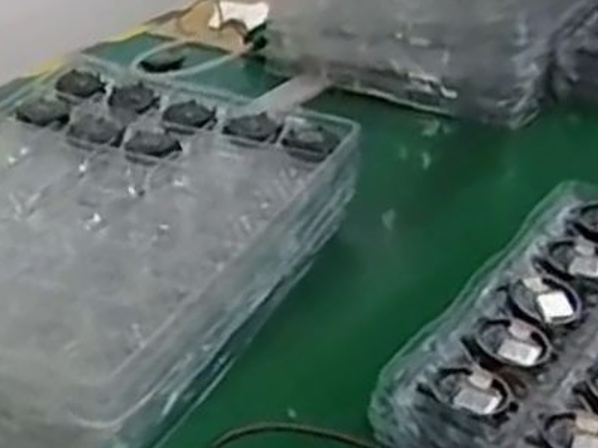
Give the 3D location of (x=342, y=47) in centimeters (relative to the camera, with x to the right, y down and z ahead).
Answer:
(4.3, -19.9, 109.1)

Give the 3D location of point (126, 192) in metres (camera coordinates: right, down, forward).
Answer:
(-0.137, -0.025, 0.730)

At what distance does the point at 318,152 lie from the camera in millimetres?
806

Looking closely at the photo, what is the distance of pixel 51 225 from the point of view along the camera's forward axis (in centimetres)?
68.5

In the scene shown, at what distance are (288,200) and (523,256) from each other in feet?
0.577

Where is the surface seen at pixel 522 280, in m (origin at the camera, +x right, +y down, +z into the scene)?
(0.147, 0.039, 0.675)

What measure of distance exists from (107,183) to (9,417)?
0.891ft

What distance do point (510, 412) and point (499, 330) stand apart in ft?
0.233

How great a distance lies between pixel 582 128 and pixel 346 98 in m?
0.253

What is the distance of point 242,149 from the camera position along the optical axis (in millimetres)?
810

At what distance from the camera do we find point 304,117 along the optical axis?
0.852 metres

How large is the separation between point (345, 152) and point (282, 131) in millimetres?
60

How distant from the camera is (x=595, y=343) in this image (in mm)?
632

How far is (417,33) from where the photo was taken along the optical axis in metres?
1.036

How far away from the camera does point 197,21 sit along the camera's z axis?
1.343m

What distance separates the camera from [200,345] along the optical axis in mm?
603

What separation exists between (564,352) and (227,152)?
32.3cm

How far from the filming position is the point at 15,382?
0.501 m
